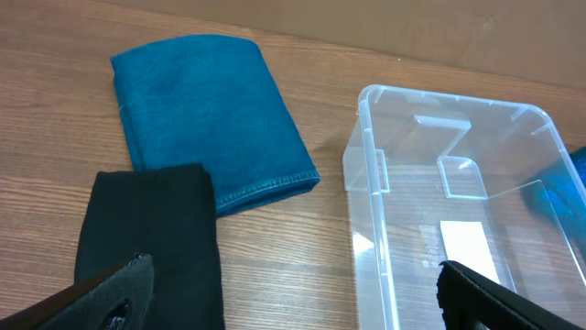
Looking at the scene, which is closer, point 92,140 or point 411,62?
point 92,140

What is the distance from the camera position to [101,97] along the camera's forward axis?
46.6cm

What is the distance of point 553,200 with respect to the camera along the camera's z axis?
0.386 meters

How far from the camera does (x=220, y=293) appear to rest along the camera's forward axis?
0.320 m

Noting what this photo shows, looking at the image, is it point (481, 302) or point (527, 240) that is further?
point (527, 240)

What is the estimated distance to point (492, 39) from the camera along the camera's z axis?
0.592 meters

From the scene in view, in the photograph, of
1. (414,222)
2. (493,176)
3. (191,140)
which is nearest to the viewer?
(191,140)

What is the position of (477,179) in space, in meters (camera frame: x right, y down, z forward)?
(0.311, 0.025, 0.502)

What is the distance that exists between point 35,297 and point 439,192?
1.824 ft

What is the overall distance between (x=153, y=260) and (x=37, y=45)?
1.482ft

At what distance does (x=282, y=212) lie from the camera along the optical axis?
0.424 m

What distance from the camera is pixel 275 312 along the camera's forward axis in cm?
36.1

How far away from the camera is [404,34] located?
594 mm

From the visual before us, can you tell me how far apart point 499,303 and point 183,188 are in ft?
1.039

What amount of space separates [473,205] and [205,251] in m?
0.418

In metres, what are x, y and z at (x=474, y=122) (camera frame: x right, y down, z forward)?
(0.262, -0.063, 0.431)

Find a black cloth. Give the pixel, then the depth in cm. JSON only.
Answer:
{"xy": [150, 239], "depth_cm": 31.3}

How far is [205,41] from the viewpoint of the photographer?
1.495 ft
